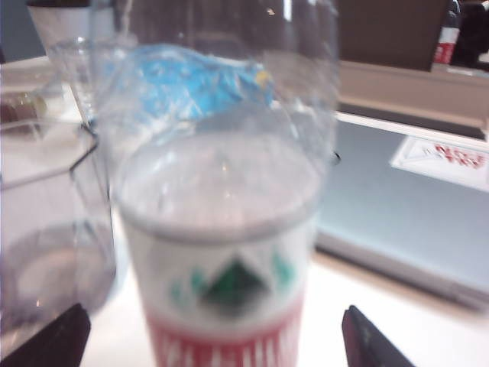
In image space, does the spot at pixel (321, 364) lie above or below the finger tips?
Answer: Below
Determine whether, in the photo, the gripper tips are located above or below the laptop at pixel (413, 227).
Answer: Below
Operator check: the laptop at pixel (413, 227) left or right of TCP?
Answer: Right
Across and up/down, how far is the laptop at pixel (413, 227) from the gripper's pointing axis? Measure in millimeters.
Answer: Right 125 mm, then down 78 mm
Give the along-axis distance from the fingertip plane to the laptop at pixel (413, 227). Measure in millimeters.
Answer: 138 mm
